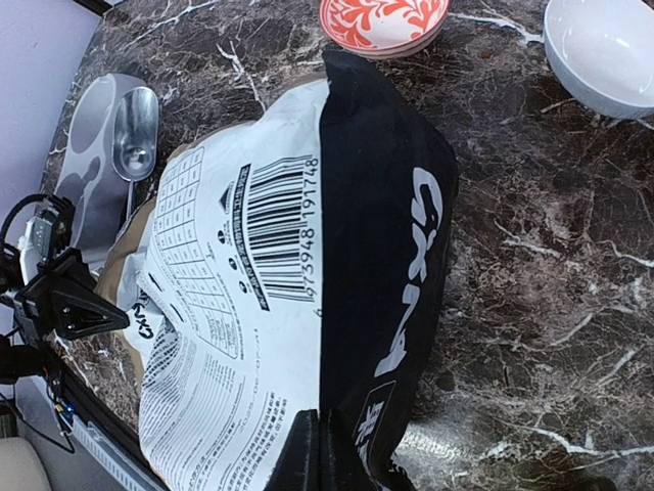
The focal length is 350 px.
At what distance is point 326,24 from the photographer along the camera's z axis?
26.4cm

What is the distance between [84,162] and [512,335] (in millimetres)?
542

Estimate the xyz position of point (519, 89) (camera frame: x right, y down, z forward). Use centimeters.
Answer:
(17.4, -13.5, 24.7)

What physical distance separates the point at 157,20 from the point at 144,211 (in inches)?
15.18

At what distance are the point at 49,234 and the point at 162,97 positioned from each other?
0.882ft

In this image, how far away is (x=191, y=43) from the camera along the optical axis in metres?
0.415

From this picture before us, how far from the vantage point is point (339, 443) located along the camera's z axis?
73mm

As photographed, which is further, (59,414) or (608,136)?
(59,414)

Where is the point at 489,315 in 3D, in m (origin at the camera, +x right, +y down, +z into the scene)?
(0.134, 0.053, 0.246)

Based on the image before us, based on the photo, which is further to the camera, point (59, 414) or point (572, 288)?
point (59, 414)

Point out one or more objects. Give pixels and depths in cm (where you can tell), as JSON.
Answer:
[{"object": "metal scoop", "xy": [139, 129], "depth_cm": 38.1}, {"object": "white bowl", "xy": [603, 52]}]

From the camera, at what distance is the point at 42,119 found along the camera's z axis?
56.7 cm

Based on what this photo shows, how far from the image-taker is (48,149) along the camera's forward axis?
0.598 metres

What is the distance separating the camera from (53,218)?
0.237 metres

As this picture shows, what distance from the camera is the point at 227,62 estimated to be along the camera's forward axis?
0.380 metres

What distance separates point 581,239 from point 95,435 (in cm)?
67.8

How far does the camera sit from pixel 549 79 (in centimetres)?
23.6

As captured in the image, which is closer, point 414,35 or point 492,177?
point 492,177
